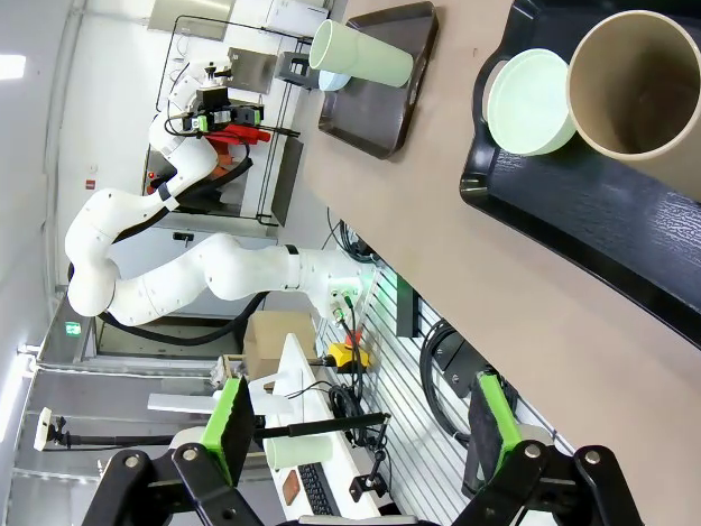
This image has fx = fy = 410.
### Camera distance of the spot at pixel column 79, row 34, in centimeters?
306.7

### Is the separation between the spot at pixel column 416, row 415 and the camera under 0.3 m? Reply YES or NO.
NO

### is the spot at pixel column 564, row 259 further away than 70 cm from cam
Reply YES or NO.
NO

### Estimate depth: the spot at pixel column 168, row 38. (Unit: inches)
135.3

